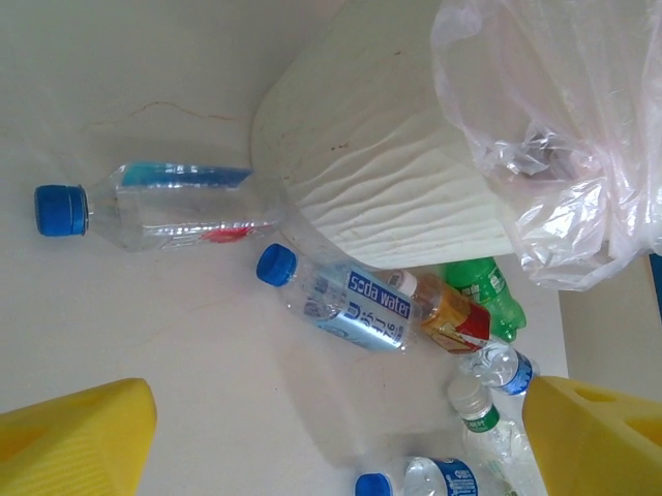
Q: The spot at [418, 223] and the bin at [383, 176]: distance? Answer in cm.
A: It's about 4.1 cm.
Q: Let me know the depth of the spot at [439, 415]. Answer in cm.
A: Depth: 45.3 cm.
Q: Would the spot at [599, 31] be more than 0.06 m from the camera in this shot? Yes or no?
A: Yes.
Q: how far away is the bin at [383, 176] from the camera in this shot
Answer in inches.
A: That's 10.0 in.
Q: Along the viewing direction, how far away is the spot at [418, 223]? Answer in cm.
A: Looks like 26.9 cm.
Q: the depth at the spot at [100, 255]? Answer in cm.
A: About 27.3 cm.
